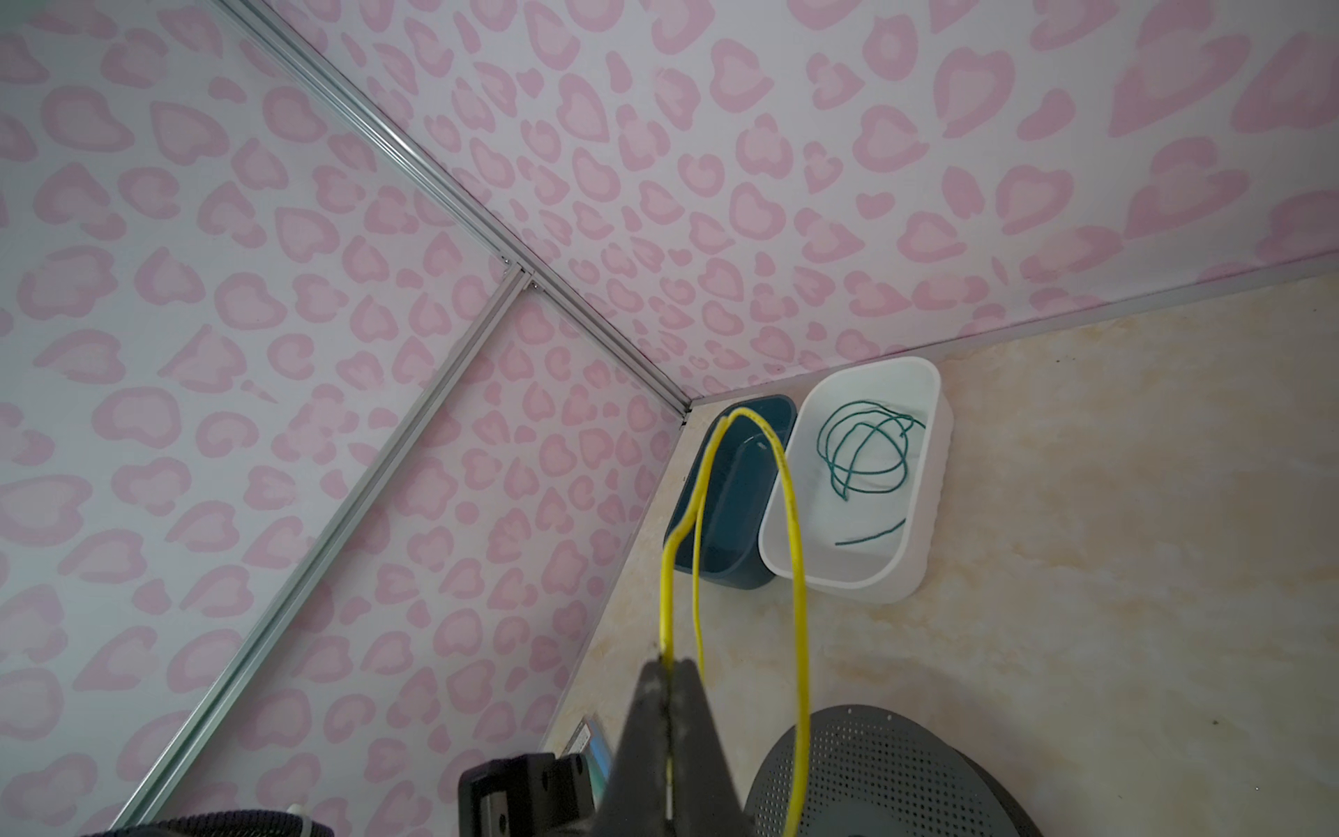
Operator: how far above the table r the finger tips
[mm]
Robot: The tips are 364mm up.
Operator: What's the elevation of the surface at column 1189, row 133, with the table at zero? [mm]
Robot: Its height is 122mm.
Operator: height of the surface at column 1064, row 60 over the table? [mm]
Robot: It's 215mm up.
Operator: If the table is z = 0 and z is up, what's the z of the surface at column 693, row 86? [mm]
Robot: Its height is 380mm.
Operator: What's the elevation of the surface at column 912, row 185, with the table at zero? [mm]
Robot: It's 180mm up.
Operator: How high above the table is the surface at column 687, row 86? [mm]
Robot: It's 384mm up.
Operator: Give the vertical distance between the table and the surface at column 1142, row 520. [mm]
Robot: Its height is 0mm.
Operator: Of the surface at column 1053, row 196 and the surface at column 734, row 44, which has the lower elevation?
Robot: The surface at column 1053, row 196 is lower.
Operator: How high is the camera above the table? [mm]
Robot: The camera is at 434mm.
